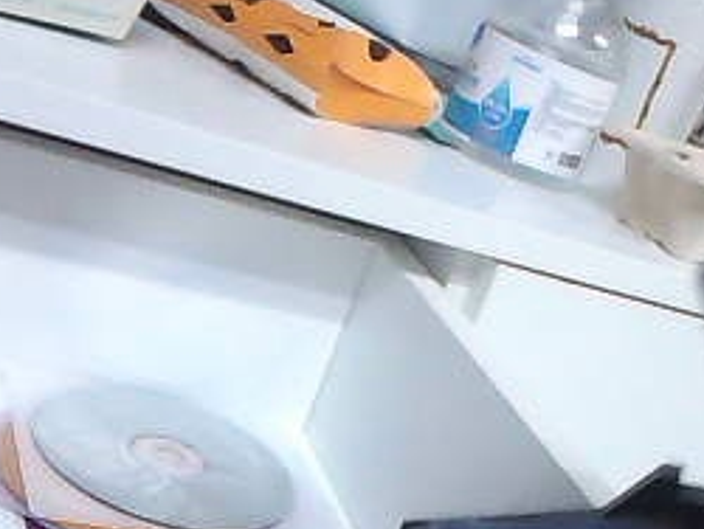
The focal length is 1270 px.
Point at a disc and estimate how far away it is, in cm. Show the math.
Position in the image: (147, 451)
Edge pixels: (49, 403), (280, 518)
Size in the image = sqrt((280 - 49)^2 + (518 - 403)^2) = 258 px
Physical size ≈ 11.2 cm
Distance = focal length * physical size / size in the image = 1270 * 11.2 / 258 = 55.1 cm
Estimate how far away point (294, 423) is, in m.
0.641
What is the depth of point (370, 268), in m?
0.611
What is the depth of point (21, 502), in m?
0.506
